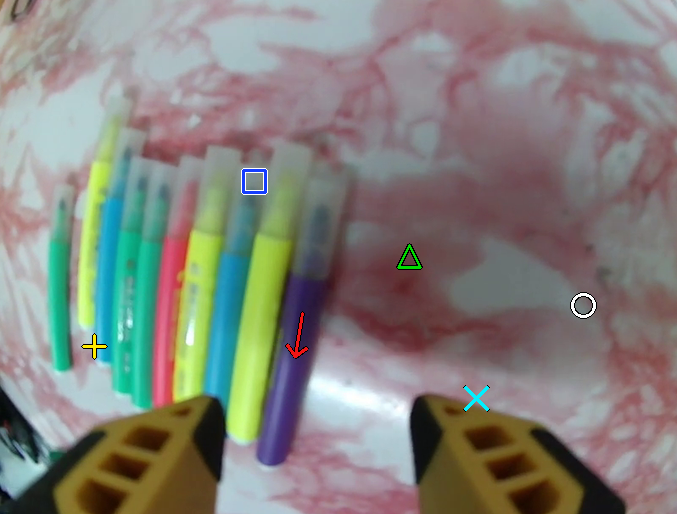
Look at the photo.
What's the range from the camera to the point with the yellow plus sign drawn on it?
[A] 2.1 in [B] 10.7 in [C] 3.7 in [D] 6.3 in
D

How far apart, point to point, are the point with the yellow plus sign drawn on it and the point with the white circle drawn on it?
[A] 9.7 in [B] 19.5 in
A

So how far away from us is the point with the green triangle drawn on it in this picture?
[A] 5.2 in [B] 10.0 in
A

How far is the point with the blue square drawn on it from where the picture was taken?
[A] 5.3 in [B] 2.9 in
A

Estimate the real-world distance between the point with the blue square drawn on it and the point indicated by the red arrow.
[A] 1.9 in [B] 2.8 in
B

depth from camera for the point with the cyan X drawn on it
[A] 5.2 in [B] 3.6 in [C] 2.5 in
A

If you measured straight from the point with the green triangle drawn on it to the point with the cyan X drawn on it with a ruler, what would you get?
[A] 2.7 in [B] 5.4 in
A

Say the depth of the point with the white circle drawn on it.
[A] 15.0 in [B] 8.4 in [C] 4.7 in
C

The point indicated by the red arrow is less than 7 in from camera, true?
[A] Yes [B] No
A

